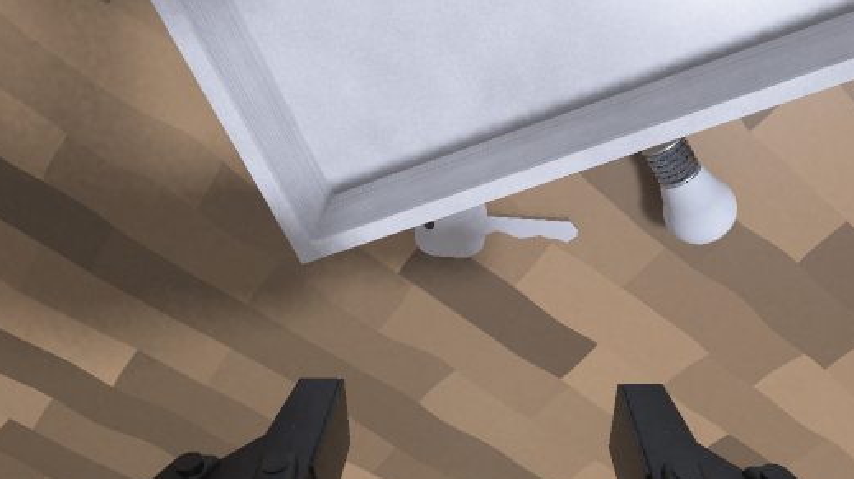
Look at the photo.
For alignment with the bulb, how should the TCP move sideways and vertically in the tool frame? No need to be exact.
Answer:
right by 66mm, up by 24mm
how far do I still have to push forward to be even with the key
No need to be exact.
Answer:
93mm
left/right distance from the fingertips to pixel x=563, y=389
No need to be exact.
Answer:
right by 35mm
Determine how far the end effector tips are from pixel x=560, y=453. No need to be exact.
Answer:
155mm
